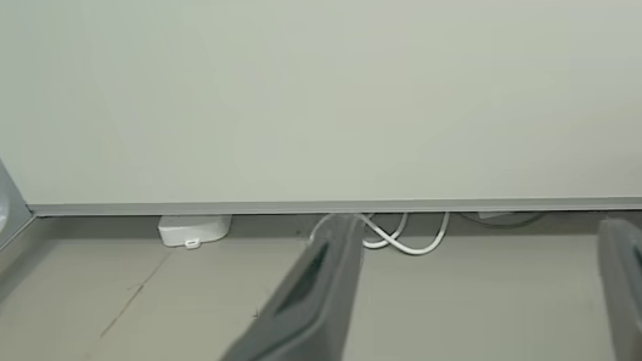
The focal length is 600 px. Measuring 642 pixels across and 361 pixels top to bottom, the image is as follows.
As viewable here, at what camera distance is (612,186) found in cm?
70.3

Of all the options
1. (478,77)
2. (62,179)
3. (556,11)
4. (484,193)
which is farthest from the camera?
(62,179)

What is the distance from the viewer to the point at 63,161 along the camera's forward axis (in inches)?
36.11

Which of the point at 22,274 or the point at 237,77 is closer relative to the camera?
the point at 237,77

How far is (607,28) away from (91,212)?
75.2 cm

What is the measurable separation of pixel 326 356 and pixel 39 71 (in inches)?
32.96

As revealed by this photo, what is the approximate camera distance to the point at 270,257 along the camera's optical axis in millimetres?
892

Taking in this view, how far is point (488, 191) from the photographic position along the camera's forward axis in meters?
0.76

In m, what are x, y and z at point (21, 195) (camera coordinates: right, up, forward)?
(-0.415, -0.023, 0.980)

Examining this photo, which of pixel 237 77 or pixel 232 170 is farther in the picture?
pixel 232 170

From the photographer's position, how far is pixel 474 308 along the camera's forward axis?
2.359 ft

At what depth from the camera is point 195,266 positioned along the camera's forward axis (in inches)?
35.85

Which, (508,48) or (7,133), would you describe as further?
(7,133)

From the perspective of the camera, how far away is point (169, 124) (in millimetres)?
833

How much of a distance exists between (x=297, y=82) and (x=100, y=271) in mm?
425

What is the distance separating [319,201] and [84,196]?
13.31 inches

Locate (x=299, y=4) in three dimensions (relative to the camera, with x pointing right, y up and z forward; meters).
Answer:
(-0.021, 0.192, 0.688)

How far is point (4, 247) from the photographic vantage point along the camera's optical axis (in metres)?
0.95

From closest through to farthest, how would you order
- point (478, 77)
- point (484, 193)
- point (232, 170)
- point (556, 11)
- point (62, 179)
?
point (556, 11) < point (478, 77) < point (484, 193) < point (232, 170) < point (62, 179)

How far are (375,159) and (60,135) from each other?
41.6 cm

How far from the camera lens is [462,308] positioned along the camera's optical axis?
0.72 m

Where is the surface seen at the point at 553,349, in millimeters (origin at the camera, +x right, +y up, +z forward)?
(261, -196, 639)

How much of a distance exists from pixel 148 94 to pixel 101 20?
9.7 cm
